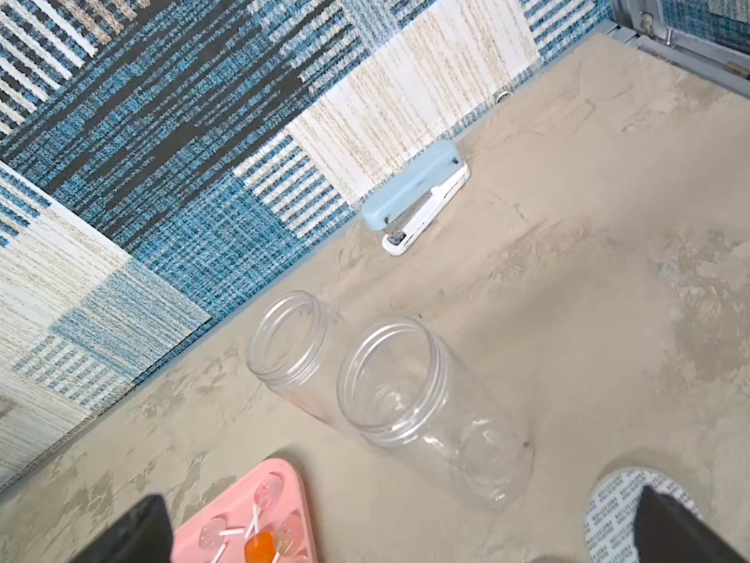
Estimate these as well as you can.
* **fingertips nearer the pink tray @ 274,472 or the jar @ 416,405:** the jar
